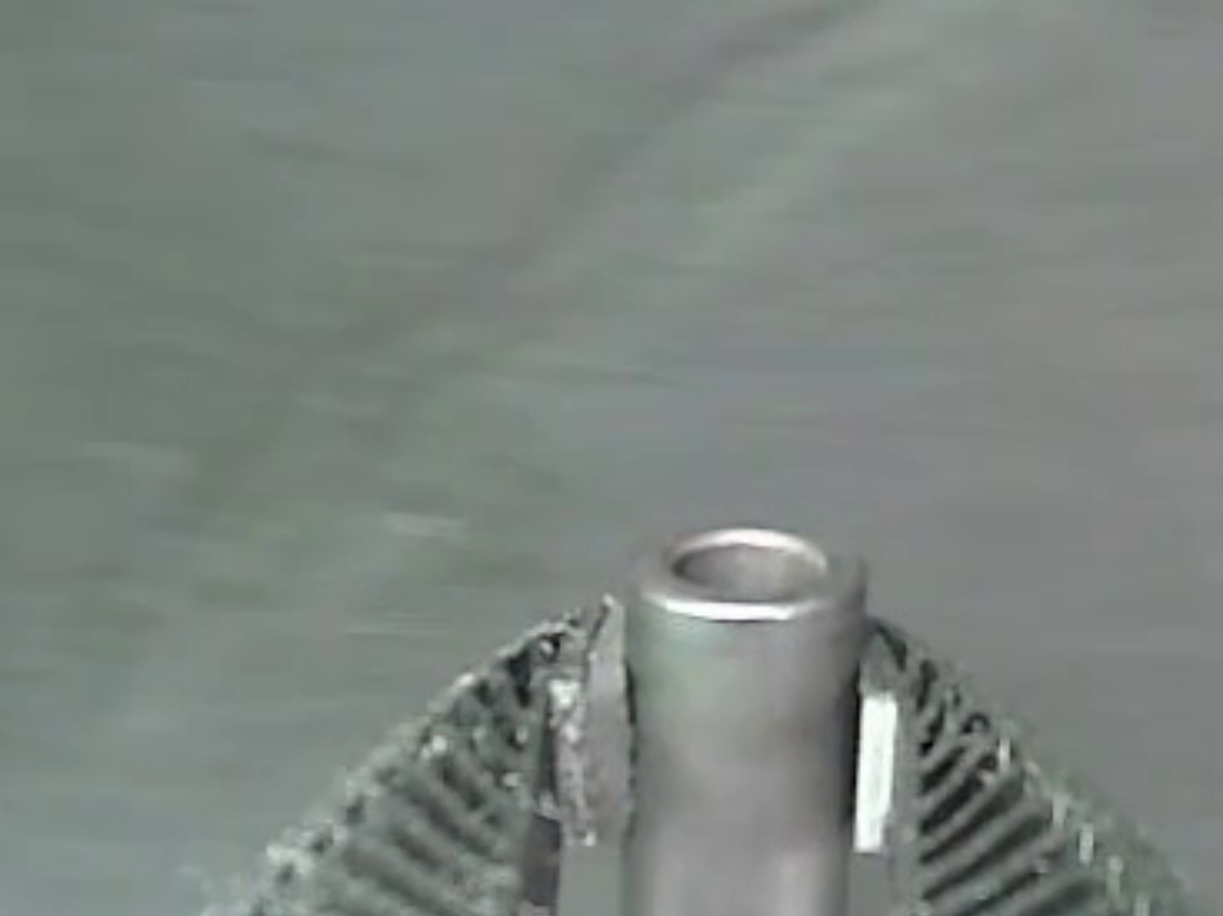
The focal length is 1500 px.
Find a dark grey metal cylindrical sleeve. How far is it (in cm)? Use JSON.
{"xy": [748, 621], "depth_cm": 11.7}
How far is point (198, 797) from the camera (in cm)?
20.0
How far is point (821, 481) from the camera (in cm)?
18.5
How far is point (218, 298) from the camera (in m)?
0.180
